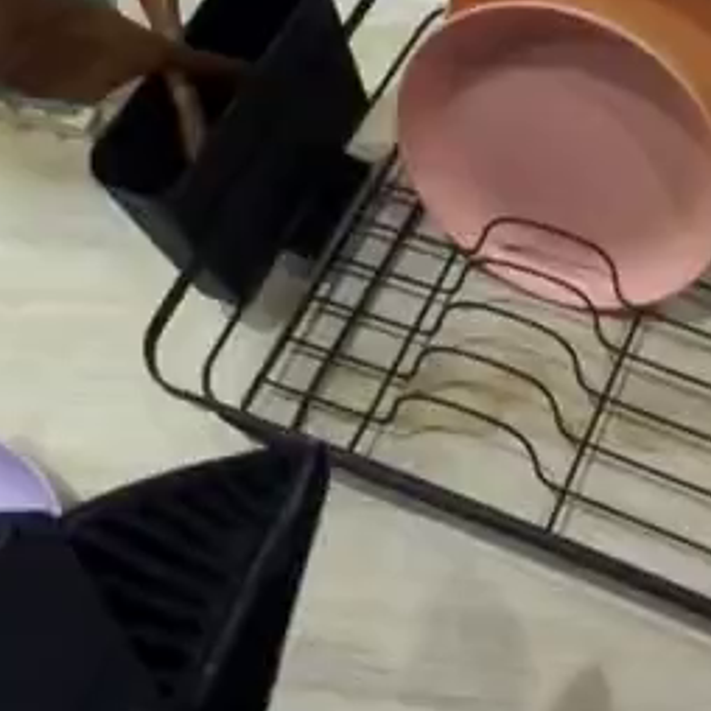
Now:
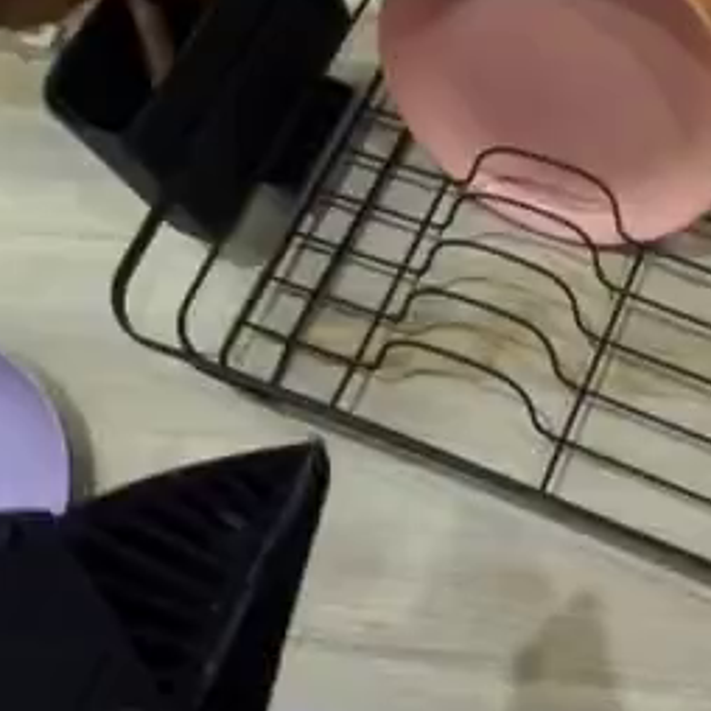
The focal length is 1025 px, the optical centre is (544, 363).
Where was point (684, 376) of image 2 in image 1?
[680, 431]
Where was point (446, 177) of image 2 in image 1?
[455, 247]
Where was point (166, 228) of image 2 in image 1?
[193, 290]
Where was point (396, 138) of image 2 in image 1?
[408, 211]
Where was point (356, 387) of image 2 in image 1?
[370, 440]
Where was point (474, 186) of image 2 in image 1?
[482, 254]
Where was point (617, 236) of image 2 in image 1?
[615, 300]
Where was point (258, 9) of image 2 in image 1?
[286, 90]
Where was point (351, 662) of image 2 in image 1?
[355, 704]
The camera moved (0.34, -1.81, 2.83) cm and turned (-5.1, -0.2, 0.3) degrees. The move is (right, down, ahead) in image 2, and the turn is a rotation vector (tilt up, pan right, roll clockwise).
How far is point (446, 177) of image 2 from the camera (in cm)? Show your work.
Match in image 1: (455, 247)
Lens distortion: small
With the camera's turn undone = (455, 247) rotated by (5.1, 0.2, -0.3) degrees = (457, 154)
Shift in y = 154 - 177 = -23 px
Pixels from centre = 154 - 363 = -209 px
Depth = (focal length * move down - pixels from centre * move ahead) / shift = (1025 * (-1.81) - (-209) * 2.83) / (-23) = (-1855.25 - (-591.47)) / (-23) = -1263.78 / (-23) = 54.9 cm
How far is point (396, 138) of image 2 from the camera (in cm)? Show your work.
Match in image 1: (408, 211)
Lens distortion: small
With the camera's turn undone = (408, 211) rotated by (5.1, 0.2, -0.3) degrees = (408, 117)
Shift in y = 117 - 138 = -21 px
Pixels from centre = 117 - 363 = -246 px
Depth = (focal length * move down - pixels from centre * move ahead) / shift = (1025 * (-1.81) - (-246) * 2.83) / (-21) = (-1855.25 - (-696.18)) / (-21) = -1159.07 / (-21) = 55.2 cm
